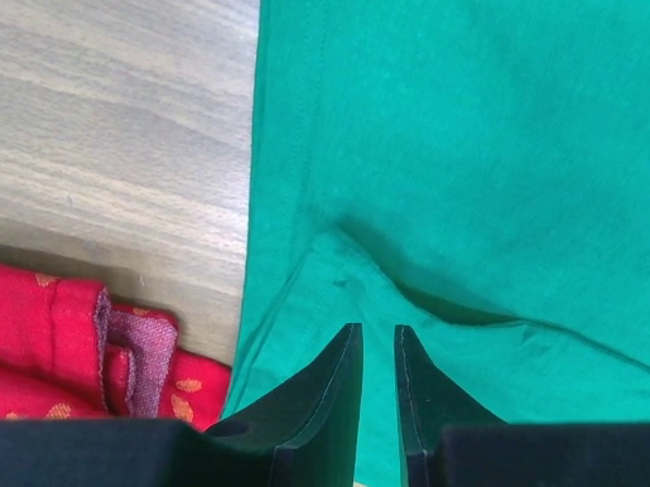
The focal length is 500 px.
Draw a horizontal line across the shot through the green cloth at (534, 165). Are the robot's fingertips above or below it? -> below
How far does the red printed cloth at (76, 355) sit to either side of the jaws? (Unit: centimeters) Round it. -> left by 14 cm
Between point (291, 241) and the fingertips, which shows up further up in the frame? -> point (291, 241)
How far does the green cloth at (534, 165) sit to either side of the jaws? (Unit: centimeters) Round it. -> right by 6 cm
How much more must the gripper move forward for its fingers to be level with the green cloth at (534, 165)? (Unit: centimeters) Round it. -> approximately 8 cm
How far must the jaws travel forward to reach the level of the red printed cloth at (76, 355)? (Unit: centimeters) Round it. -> approximately 3 cm
